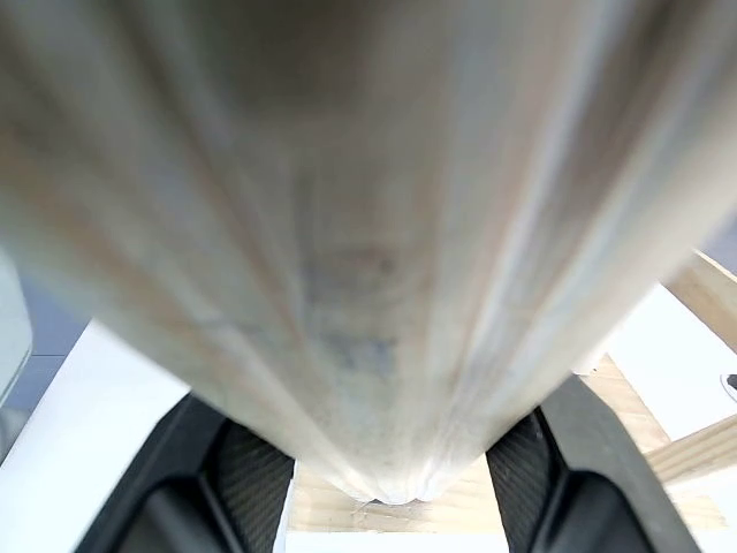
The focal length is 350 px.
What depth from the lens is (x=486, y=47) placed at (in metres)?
0.043

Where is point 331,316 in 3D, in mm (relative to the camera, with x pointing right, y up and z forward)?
(-9, -4, 58)

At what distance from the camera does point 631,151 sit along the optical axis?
0.047m

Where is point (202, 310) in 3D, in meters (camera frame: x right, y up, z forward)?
(-0.032, -0.003, 0.062)

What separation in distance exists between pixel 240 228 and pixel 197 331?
24mm

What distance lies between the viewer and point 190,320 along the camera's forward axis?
0.064 meters

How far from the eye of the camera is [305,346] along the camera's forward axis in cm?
6.0

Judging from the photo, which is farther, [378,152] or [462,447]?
[462,447]

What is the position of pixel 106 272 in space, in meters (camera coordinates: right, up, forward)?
(-0.050, 0.004, 0.063)

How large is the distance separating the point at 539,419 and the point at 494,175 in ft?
0.148

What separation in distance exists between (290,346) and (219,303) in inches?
0.56

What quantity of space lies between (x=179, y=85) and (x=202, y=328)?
0.039m

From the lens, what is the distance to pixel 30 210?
0.171ft

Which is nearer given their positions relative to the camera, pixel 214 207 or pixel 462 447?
pixel 214 207

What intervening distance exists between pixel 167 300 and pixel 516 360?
0.209 ft

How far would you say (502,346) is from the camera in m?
0.061

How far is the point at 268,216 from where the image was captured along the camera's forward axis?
0.051 meters

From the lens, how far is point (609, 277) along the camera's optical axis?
5.5cm

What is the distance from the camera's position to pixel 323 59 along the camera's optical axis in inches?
1.76

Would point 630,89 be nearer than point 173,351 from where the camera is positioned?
Yes

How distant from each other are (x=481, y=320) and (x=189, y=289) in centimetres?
5.0
